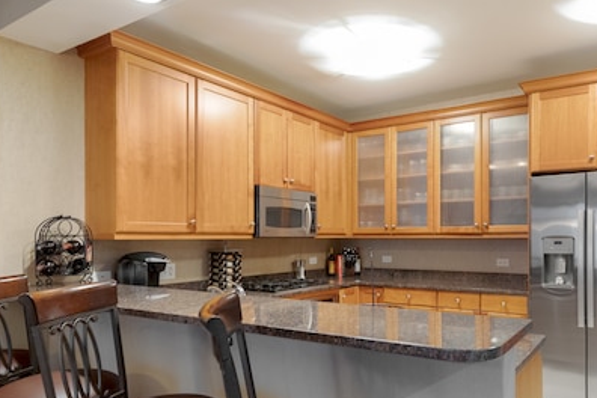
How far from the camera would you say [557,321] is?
9.57 ft

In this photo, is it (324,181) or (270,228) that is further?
(324,181)

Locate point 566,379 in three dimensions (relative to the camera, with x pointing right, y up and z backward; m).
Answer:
(1.89, -1.27, -2.85)

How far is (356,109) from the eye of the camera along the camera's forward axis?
4.96 metres

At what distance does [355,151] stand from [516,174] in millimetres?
1634

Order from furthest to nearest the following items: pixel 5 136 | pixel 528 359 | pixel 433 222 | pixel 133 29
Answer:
pixel 433 222 → pixel 133 29 → pixel 5 136 → pixel 528 359

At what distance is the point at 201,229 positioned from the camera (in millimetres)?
3206

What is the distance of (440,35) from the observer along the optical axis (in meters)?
3.08

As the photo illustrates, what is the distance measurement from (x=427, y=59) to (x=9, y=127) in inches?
107

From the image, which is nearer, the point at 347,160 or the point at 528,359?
the point at 528,359

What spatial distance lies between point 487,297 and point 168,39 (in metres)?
3.07

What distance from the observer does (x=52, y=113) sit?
2.88 meters

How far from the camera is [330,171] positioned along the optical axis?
4.43m

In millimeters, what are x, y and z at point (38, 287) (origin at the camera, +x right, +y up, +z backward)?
(-1378, -492, -2643)

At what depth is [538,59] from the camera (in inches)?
133

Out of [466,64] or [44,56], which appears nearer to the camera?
[44,56]

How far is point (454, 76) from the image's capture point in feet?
12.5

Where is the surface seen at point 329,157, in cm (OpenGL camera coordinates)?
(32, 39, -444)

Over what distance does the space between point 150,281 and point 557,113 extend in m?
3.08

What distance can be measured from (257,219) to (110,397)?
204 cm

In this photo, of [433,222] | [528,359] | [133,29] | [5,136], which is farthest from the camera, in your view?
[433,222]

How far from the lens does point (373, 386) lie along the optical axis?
4.44 ft

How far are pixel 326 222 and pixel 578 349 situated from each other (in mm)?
2393
